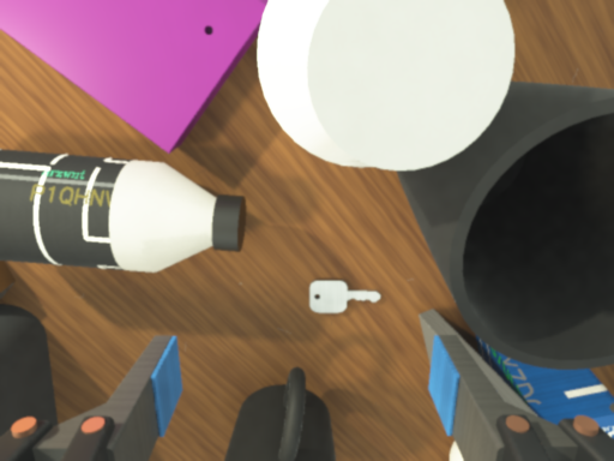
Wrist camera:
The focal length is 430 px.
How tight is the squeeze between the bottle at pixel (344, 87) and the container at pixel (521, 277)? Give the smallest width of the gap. 1.4 cm
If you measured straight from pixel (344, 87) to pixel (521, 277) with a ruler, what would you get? 15.4 cm
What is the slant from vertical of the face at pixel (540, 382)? 0 deg
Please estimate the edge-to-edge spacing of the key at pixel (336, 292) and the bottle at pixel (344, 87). 10.5 cm
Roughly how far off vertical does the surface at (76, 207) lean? 64 deg
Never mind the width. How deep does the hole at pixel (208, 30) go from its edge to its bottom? 0.7 cm
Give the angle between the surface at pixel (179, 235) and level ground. 30 deg
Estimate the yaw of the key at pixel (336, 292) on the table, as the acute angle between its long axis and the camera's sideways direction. 0 deg
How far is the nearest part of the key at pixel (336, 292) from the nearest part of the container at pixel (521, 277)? 6.2 cm
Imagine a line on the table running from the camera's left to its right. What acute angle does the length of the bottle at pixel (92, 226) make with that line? 5 deg
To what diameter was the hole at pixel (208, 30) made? 0.4 cm
